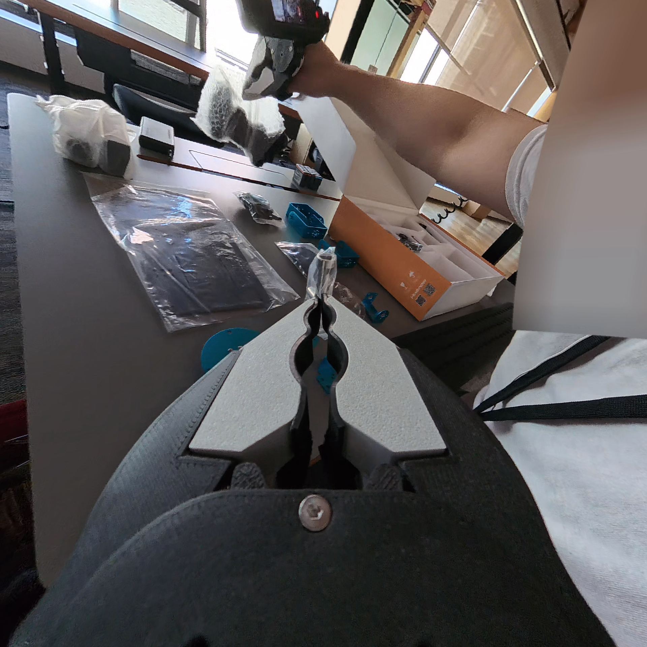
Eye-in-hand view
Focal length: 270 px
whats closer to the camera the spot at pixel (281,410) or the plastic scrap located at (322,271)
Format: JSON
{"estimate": "spot at pixel (281,410)"}

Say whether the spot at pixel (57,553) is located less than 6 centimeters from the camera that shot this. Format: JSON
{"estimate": false}

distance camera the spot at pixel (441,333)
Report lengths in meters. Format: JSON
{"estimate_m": 0.446}

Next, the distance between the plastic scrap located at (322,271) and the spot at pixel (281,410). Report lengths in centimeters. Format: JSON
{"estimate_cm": 8.4}

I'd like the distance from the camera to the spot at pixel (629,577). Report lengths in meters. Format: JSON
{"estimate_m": 0.138}

